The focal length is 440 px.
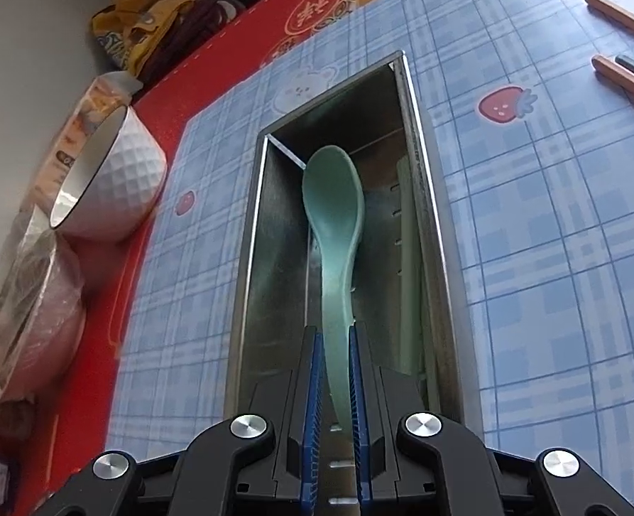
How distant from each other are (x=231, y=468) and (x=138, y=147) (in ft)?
1.23

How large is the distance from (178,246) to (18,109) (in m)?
0.64

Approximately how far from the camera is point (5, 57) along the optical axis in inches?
25.60

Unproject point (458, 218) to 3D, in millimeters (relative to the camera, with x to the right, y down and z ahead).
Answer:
(61, -17, 183)

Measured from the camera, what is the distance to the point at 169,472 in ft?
0.24

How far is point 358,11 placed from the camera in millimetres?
329

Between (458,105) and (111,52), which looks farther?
(111,52)

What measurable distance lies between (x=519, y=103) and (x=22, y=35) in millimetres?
964

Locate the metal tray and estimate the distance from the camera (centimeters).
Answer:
(249, 263), 19.6 centimeters

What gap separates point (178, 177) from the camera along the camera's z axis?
399 mm

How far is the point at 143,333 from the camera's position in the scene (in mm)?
315

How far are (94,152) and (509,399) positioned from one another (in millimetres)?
488

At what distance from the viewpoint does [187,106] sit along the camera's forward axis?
0.48 metres

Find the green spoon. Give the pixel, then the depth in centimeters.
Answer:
(334, 220), 21.0 centimeters

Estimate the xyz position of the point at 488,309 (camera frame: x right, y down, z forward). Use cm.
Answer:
(6.5, 2.0, 15.6)

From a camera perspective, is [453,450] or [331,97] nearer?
[453,450]

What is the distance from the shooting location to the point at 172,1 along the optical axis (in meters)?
0.75

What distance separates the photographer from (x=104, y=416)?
30.6cm

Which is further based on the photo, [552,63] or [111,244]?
[111,244]

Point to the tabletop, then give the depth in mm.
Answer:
(624, 298), 122 mm
